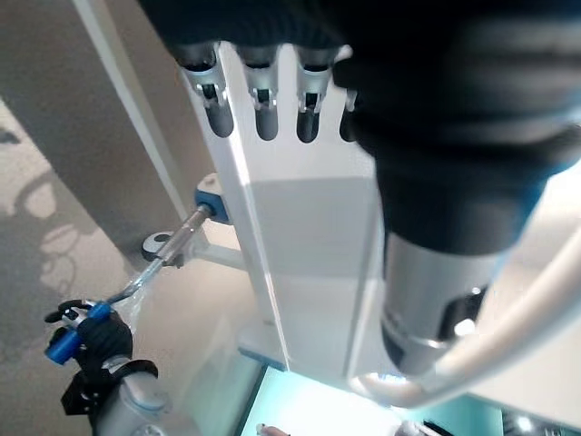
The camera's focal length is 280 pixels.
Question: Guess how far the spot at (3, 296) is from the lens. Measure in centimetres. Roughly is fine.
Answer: I'd estimate 50 centimetres.

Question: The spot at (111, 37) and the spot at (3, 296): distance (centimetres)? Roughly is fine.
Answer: About 48 centimetres apart.

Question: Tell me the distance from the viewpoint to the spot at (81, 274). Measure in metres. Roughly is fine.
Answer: 0.60 metres, roughly.

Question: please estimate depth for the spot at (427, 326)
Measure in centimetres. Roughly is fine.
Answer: The depth is 8 centimetres.

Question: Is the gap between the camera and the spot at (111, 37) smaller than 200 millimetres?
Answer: No.

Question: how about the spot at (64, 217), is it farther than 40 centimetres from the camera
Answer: Yes.

